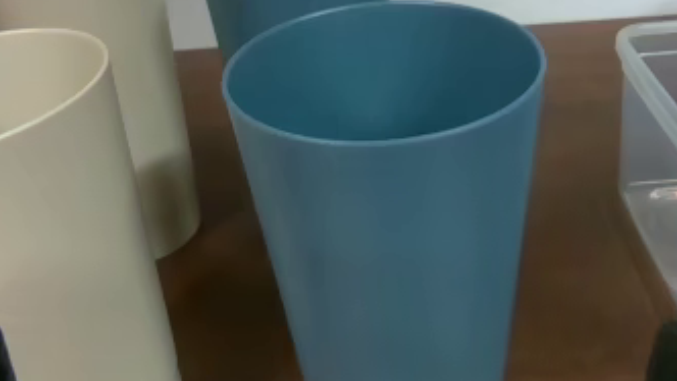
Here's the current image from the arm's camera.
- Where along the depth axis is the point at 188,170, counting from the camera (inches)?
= 15.2
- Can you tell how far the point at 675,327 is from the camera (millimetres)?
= 92
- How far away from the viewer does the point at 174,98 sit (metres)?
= 0.352
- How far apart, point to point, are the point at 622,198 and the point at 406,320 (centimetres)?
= 24.7
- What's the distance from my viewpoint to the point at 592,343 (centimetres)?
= 30.9
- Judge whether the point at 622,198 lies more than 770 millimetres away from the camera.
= no
